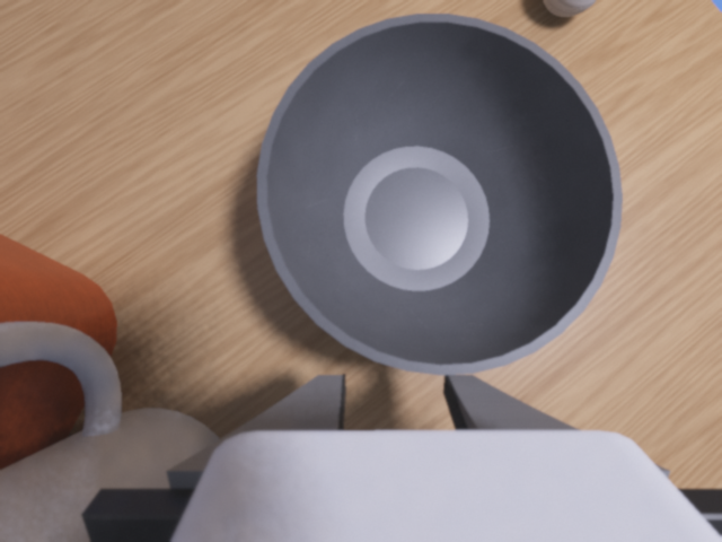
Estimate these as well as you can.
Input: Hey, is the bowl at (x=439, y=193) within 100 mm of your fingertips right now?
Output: yes
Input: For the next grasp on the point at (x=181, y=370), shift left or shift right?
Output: left
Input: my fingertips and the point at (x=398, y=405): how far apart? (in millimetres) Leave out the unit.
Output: 45
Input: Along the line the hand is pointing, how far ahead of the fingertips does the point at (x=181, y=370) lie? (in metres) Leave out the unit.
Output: 0.032
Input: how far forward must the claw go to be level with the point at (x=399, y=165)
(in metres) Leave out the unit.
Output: 0.067
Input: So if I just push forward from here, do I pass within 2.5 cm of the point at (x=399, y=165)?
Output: no
